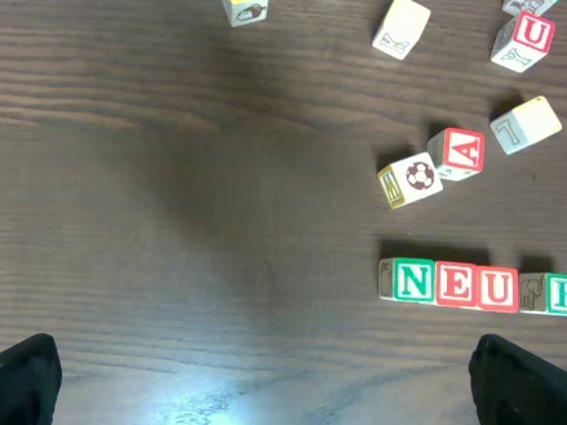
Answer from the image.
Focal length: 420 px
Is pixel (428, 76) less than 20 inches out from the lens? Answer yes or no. yes
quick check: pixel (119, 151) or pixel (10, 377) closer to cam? pixel (10, 377)
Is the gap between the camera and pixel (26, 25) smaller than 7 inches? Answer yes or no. no
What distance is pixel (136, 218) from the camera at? 12.0 inches
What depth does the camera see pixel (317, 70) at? 13.5 inches
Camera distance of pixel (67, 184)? 11.9 inches
